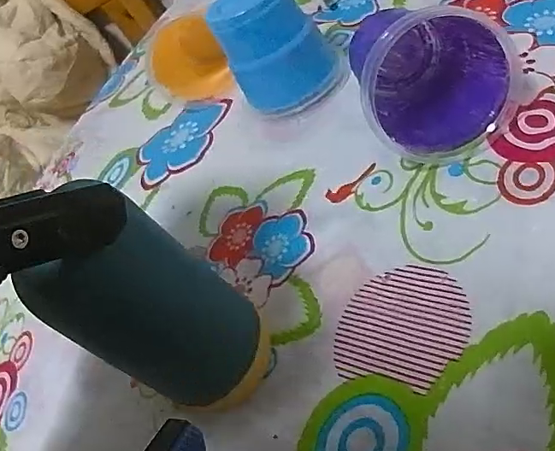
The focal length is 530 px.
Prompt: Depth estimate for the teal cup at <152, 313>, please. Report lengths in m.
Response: About 0.178 m

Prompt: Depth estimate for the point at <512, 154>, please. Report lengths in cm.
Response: About 23.2 cm

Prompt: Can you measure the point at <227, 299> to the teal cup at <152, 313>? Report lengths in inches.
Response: About 1.5 in

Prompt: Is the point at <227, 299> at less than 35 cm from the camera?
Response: Yep

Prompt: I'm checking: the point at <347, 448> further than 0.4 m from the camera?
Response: Nope

